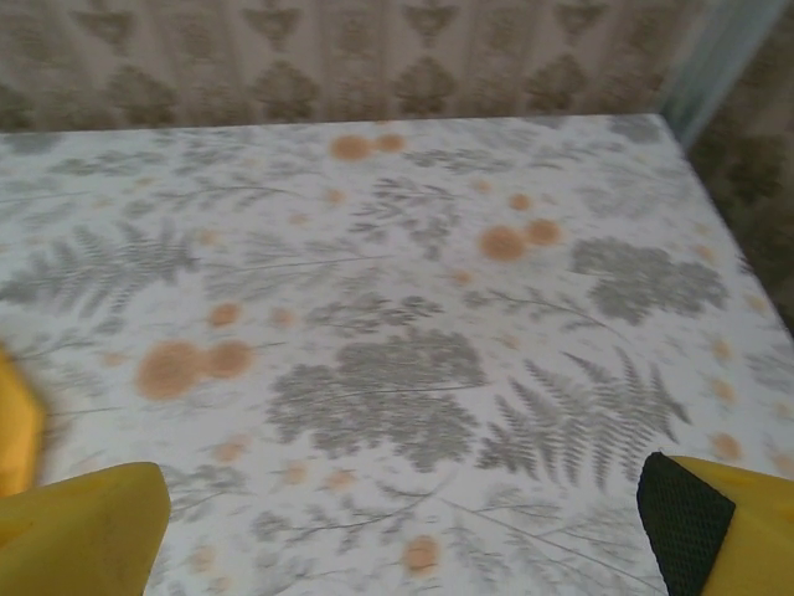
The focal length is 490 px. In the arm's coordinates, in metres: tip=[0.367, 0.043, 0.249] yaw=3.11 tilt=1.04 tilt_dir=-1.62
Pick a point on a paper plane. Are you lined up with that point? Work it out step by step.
Paper plane: at (15, 435)
Where the gripper would land if lowered vertically: (397, 578)
Offset right in the picture ≈ -0.239 m
Offset up in the picture ≈ 0.080 m
Picture right, in the arm's axes = (cos(yaw), sin(yaw)) = (cos(3.11), sin(3.11)) = (-1.000, 0.032)
Picture up, in the arm's axes = (-sin(yaw), cos(yaw)) = (-0.032, -1.000)
Move = offset right × picture right + offset up × picture up = -0.239 × (-1.000, 0.032) + 0.080 × (-0.032, -1.000) = (0.236, -0.088) m
Goal = tip + move = (0.367, 0.043) + (0.236, -0.088) = (0.603, -0.045) m
Length of the move = √(0.236² + (-0.088)²) = 0.252 m
Lined up (within 0.02 m)? 0.252 ≥ 0.02, so no
